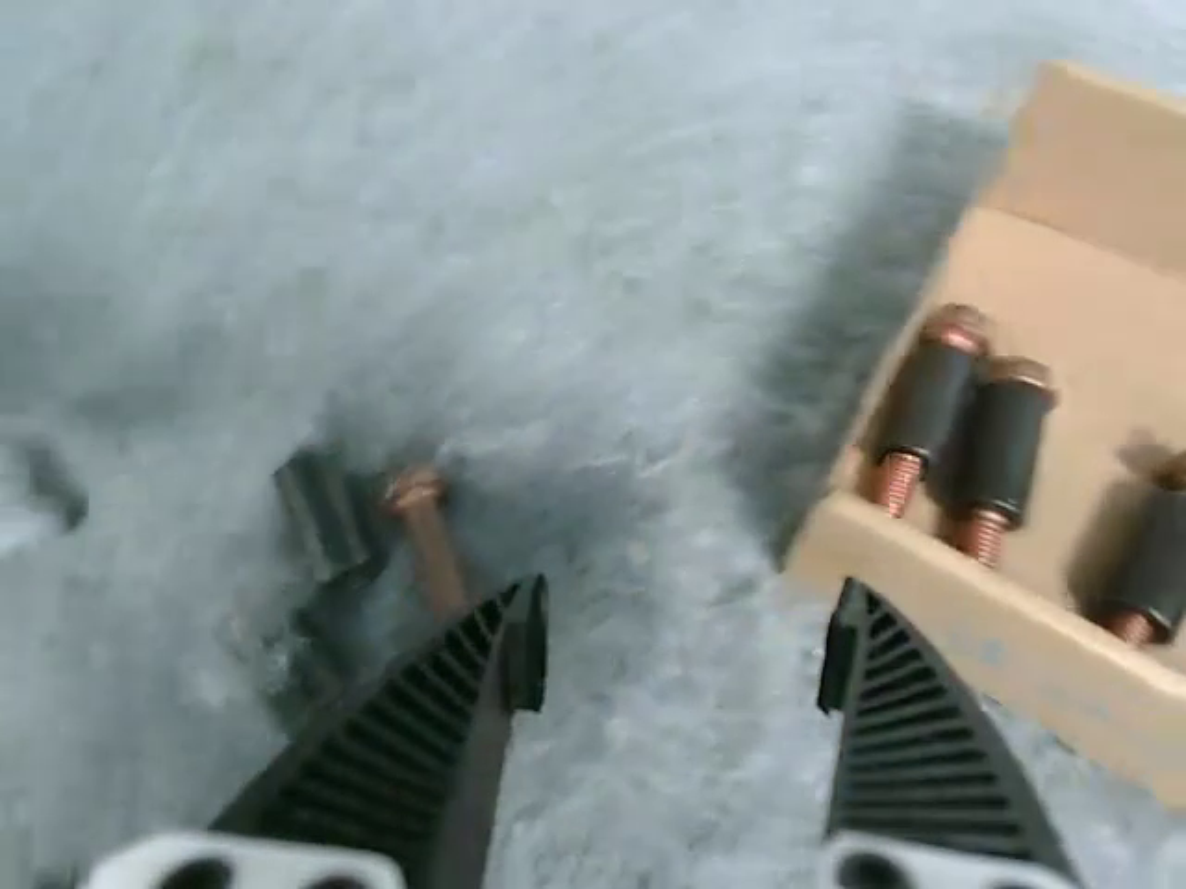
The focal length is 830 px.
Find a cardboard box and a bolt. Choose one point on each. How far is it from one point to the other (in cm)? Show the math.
Cardboard box: pixel (1068, 250), depth ≈ 25.4 cm
Bolt: pixel (414, 495), depth ≈ 21.1 cm
Gap in the image plane ≈ 20.1 cm
Depth gap = 25.4 − 21.1 = 4.3 cm
Distance = √(gap in the image plane² + depth gap²) = √(20.1² + 4.3²) = 20.6 cm
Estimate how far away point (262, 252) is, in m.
0.26
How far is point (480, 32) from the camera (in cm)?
30.5
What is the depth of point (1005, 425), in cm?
21.1
